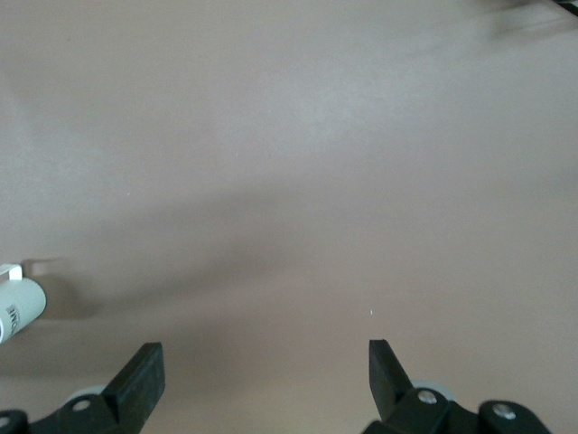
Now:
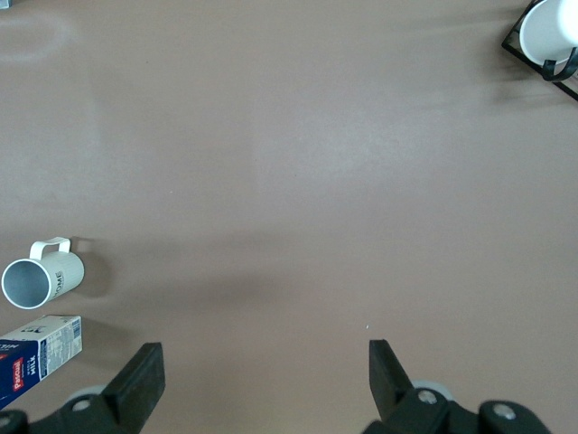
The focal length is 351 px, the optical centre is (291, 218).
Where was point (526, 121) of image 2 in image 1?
[530, 57]
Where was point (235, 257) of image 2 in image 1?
[214, 257]
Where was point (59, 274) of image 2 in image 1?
[11, 308]
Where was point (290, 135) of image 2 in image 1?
[257, 108]
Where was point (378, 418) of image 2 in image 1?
on the gripper
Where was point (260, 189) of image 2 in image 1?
[231, 176]
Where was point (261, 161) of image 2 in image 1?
[227, 144]
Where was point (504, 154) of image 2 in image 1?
[506, 99]
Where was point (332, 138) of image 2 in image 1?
[307, 106]
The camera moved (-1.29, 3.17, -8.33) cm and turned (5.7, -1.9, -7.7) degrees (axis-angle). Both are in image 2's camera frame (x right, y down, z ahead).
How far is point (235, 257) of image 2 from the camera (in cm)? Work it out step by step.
Match in image 1: (214, 257)
Lens distortion: small
Corrected for the turn = (214, 257) rotated by (-5.7, 1.9, 7.7) degrees = (218, 282)
Shift in y = 282 - 257 = 25 px
Pixels from centre = 282 - 218 = 64 px
Depth = (focal length * move down - pixels from centre * move ahead) / shift = (351 * 3.17 - 64 * (-8.33)) / 25 = (1112.67 - (-533.12)) / 25 = 1645.79 / 25 = 65.8 cm
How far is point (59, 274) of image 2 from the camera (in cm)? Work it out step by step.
Match in image 1: (11, 308)
Lens distortion: small
Corrected for the turn = (11, 308) rotated by (-5.7, 1.9, 7.7) degrees = (11, 305)
Shift in x = 11 - 59 = -48 px
Pixels from centre = 11 - 291 = -280 px
Depth = (focal length * move right - pixels from centre * move ahead) / shift = (351 * (-1.29) - (-280) * (-8.33)) / (-48) = (-452.79 - 2332.4) / (-48) = -2785.19 / (-48) = 58.0 cm
